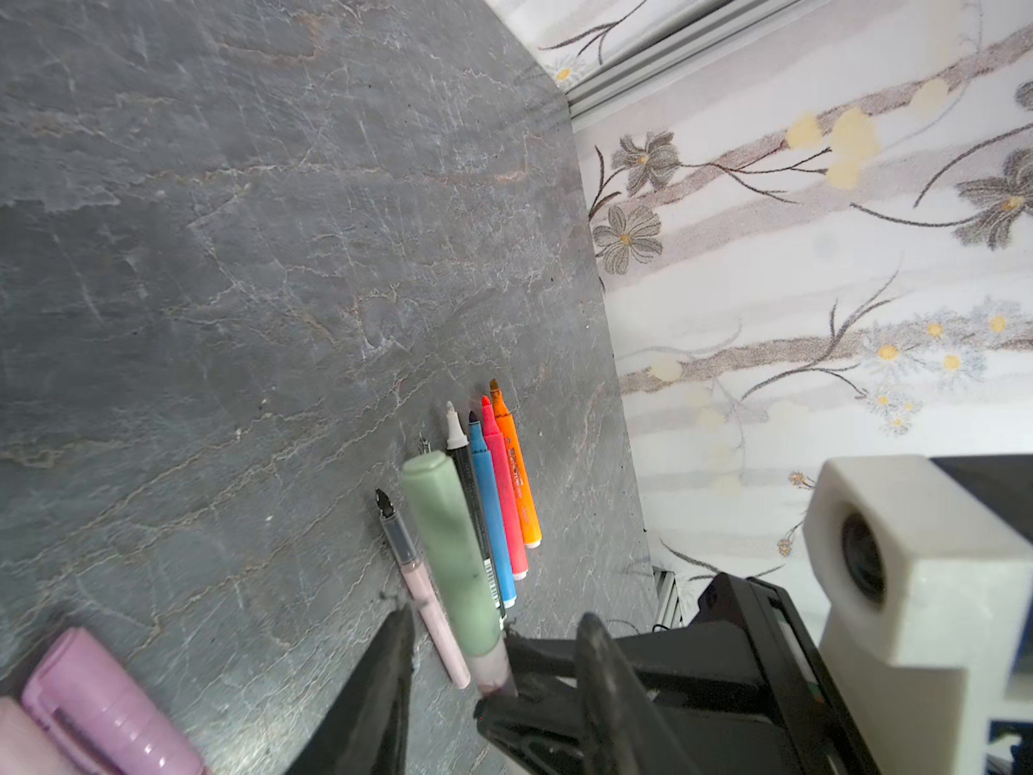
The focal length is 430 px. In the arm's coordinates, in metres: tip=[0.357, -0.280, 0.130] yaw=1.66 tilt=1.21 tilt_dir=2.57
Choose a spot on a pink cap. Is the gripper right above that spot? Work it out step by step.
Pink cap: pixel (83, 698)
Going straight down, the gripper lands at: (220, 604)
Gap right in the picture ≈ -0.035 m
Gap up in the picture ≈ -0.018 m
Picture right, in the arm's axes = (cos(yaw), sin(yaw)) = (cos(1.66), sin(1.66)) = (-0.089, 0.996)
Picture up, in the arm's axes = (-sin(yaw), cos(yaw)) = (-0.996, -0.089)
Move = gap right × picture right + gap up × picture up = -0.035 × (-0.089, 0.996) + (-0.018) × (-0.996, -0.089) = (0.021, -0.033) m
Target = tip + move = (0.357, -0.280) + (0.021, -0.033) = (0.378, -0.313) m
Distance to move = √(0.021² + (-0.033)²) = 0.039 m
Lined up (within 0.02 m)? 0.039 ≥ 0.02, so no
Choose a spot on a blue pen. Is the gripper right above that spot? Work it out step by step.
Blue pen: pixel (483, 469)
Going straight down, the gripper lands at: (220, 604)
Gap right in the picture ≈ 0.139 m
Gap up in the picture ≈ 0.063 m
Picture right, in the arm's axes = (cos(yaw), sin(yaw)) = (cos(1.66), sin(1.66)) = (-0.089, 0.996)
Picture up, in the arm's axes = (-sin(yaw), cos(yaw)) = (-0.996, -0.089)
Move = gap right × picture right + gap up × picture up = 0.139 × (-0.089, 0.996) + 0.063 × (-0.996, -0.089) = (-0.075, 0.133) m
Target = tip + move = (0.357, -0.280) + (-0.075, 0.133) = (0.282, -0.147) m
Distance to move = √((-0.075)² + 0.133²) = 0.153 m
Lined up (within 0.02 m)? 0.153 ≥ 0.02, so no
